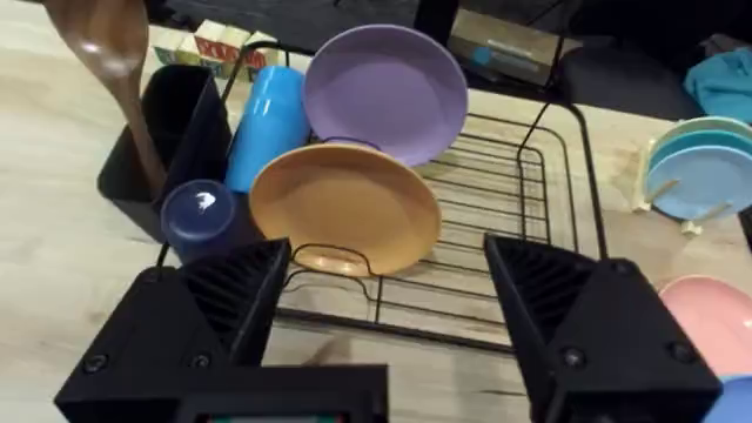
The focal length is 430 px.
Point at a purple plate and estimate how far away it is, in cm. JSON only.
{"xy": [381, 87], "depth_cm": 46.5}
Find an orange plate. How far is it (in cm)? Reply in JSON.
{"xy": [343, 209], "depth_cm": 41.1}
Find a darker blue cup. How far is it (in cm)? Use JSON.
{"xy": [200, 212], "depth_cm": 30.5}
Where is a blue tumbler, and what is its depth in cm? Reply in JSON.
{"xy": [268, 118], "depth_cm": 44.5}
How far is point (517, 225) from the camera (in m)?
0.528
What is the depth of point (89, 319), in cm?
41.2
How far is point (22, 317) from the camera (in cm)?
40.5
